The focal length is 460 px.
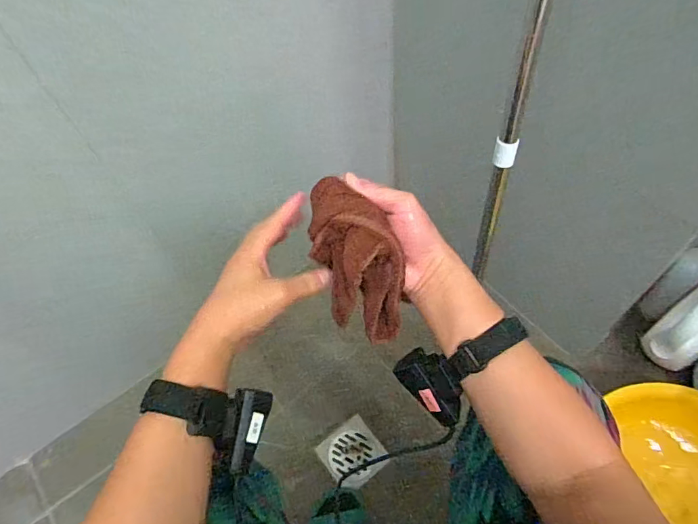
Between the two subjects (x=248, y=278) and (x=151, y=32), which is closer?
(x=248, y=278)

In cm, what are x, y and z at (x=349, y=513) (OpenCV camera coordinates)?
(0.1, 40.5, 72.7)

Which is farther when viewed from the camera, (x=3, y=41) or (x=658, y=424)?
(x=658, y=424)

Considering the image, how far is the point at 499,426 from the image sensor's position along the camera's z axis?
0.380 meters

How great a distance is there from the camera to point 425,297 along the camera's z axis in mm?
412

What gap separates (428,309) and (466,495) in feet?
0.619

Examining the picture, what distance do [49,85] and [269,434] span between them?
0.602m

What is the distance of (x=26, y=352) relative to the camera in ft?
2.420

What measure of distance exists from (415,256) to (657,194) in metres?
0.579

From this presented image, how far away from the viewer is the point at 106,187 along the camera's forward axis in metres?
0.585

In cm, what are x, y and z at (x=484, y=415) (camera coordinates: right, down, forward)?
(11.7, 13.2, 38.7)

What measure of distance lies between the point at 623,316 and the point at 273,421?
2.184 feet

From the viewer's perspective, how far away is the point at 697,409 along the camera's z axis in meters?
0.653

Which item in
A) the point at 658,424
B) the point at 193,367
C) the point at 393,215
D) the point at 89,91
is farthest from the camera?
the point at 658,424

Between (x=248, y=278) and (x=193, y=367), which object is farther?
(x=248, y=278)

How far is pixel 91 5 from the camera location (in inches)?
17.82

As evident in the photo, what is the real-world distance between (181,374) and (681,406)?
0.716m

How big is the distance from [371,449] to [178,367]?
1.736ft

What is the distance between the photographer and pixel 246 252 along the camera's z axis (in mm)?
418

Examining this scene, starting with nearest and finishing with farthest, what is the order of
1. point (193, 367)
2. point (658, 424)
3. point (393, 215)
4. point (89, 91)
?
point (193, 367)
point (393, 215)
point (89, 91)
point (658, 424)

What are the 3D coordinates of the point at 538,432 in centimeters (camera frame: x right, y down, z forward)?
(15.5, 13.9, 36.5)

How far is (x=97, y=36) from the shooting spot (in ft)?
1.557

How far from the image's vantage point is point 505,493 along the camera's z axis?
414mm
